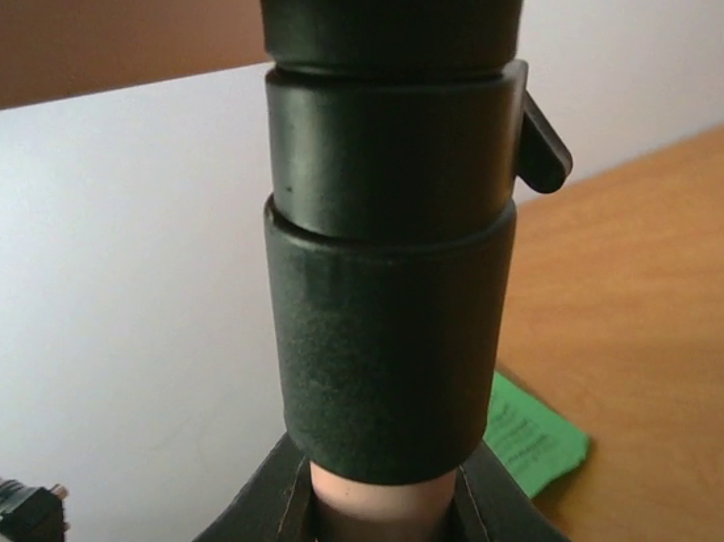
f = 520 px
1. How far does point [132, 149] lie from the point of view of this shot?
I'd estimate 28.0 in.
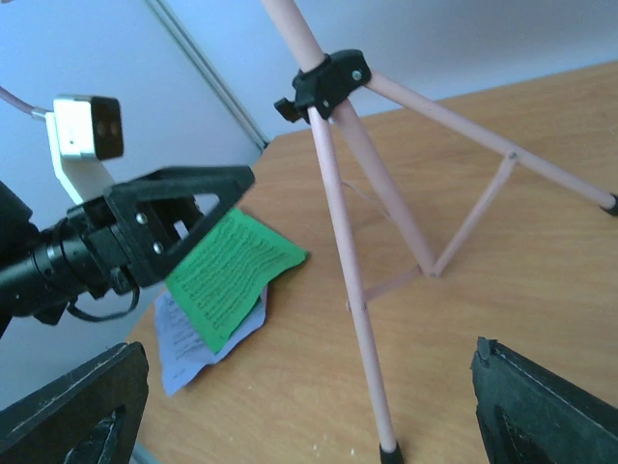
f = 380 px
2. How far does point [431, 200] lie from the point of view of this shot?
I'd estimate 20.7 in.
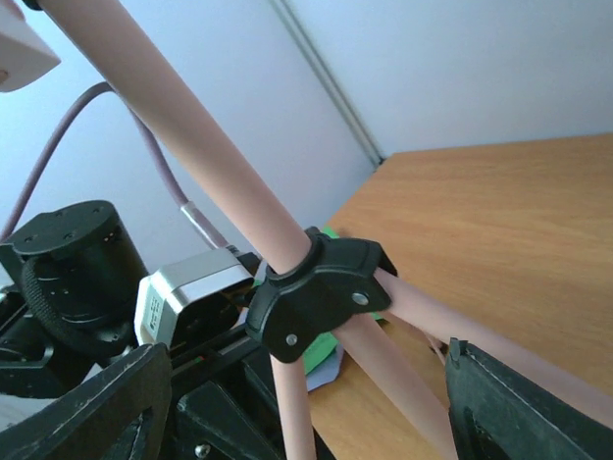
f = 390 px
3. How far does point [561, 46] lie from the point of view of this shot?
I'd estimate 19.5 in.
